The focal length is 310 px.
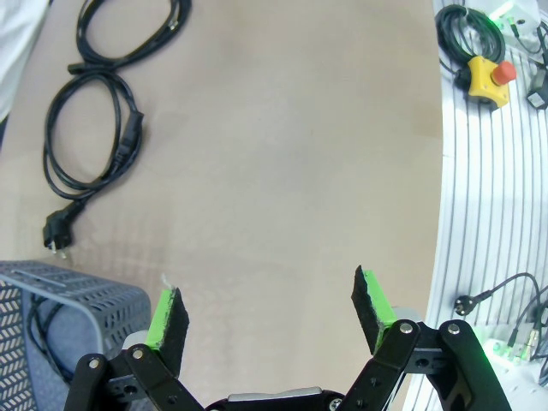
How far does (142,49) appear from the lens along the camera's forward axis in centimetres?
31.8

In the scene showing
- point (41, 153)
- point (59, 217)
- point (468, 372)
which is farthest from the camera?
point (41, 153)

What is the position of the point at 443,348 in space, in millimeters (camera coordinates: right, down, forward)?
(54, 45, 84)

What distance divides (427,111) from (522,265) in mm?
404

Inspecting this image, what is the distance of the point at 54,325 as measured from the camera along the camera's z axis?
1.013 feet

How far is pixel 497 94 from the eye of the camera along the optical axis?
426 mm

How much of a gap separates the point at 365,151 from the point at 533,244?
0.47m

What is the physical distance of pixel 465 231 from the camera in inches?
18.50

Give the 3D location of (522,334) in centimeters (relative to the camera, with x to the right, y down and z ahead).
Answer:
(46.2, 23.2, 41.2)

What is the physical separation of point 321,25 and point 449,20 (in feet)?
1.12

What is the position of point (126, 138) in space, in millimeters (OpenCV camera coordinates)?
(-156, -75, 296)

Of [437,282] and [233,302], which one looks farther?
[437,282]

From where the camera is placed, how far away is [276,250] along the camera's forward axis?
0.32 metres

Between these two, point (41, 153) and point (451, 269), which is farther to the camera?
point (451, 269)

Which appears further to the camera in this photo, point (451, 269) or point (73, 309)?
point (451, 269)

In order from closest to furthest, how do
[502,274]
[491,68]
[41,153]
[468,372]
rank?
[468,372], [41,153], [491,68], [502,274]

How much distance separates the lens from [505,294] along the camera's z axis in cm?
46.2

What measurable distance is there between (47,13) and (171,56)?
28.7cm

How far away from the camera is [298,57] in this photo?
1.084 feet

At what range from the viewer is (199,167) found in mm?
323

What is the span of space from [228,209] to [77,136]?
0.708 ft

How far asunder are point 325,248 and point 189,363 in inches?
7.82

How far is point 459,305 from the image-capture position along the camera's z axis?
43.3 centimetres
